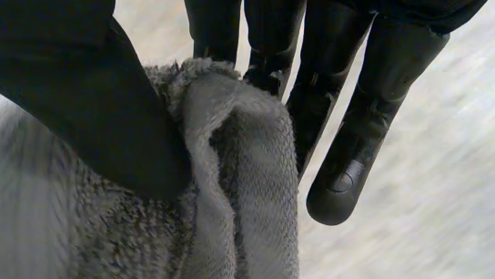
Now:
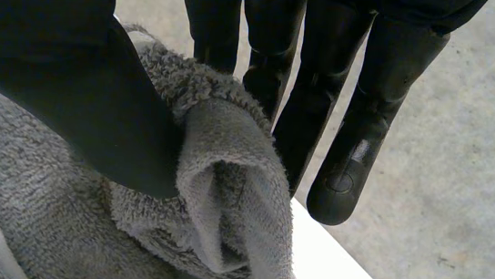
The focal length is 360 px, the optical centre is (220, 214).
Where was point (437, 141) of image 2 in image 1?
out of view
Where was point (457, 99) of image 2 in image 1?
[351, 254]
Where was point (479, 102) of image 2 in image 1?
[372, 259]
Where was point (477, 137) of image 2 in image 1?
out of view
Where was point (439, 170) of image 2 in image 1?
out of view
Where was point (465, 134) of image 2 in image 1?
out of view
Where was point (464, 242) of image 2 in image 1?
out of view
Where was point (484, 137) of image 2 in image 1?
out of view
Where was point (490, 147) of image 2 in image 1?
out of view
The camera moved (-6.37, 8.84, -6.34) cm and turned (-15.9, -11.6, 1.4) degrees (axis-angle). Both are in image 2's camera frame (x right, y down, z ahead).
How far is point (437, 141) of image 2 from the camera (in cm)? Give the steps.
Same point in image 1: out of view, so can't triangulate
Depth by eye ≈ 57.4 cm
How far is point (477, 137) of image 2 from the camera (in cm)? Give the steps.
Same point in image 1: out of view, so can't triangulate
Depth by eye ≈ 55.0 cm
